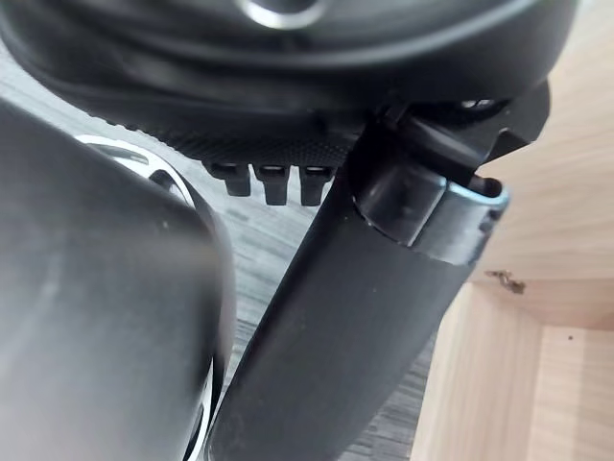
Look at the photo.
Of the surface at [373, 361] and the surface at [280, 168], the shallower in depth is the surface at [373, 361].
The surface at [285, 438] appears at a camera distance of 2.7 in.
Measured from the camera, the surface at [147, 360] is 2.3 in away.
The real-world distance between the surface at [285, 438] and the surface at [177, 406] is approximately 1.0 in.
From the lens, the surface at [44, 190] is about 2.8 in away.
The surface at [177, 406] appears at a camera distance of 2.6 in.
